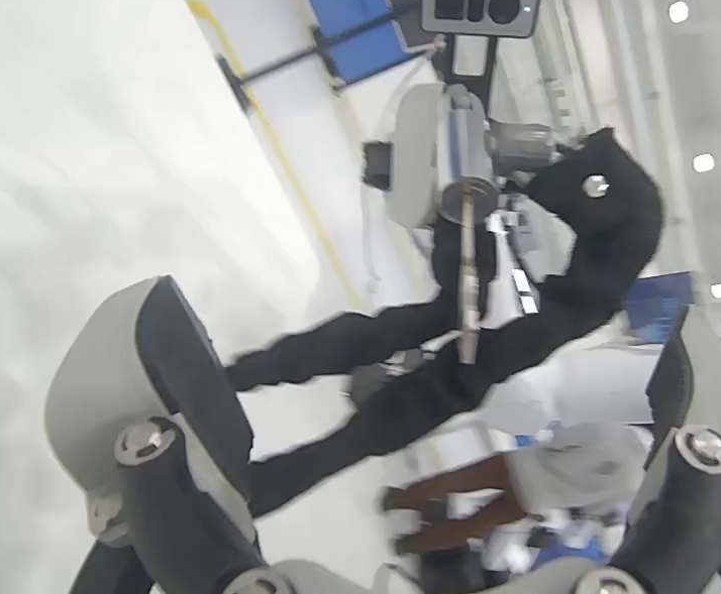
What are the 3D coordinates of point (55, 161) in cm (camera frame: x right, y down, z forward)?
(-19.8, -8.8, 33.3)

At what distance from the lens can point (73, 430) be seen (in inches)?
3.55

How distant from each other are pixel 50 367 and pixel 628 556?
0.301 metres

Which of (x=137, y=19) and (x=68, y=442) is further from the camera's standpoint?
(x=137, y=19)

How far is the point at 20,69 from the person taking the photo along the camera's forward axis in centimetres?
33.0

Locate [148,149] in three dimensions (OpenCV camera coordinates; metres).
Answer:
(-0.182, -0.127, 0.436)

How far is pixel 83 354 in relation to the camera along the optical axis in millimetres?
95

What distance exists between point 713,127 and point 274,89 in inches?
152.57

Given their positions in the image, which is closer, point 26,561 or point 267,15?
point 26,561

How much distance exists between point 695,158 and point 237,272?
5175mm

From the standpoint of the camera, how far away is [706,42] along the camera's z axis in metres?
3.663

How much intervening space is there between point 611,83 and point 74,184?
537.4 cm

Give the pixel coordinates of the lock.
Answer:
[605, 215]

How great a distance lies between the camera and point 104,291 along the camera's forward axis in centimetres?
33.6

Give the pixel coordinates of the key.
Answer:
[466, 273]

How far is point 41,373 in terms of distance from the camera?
0.911 ft

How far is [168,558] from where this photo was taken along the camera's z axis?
2.89 inches

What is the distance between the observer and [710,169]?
4.113 metres
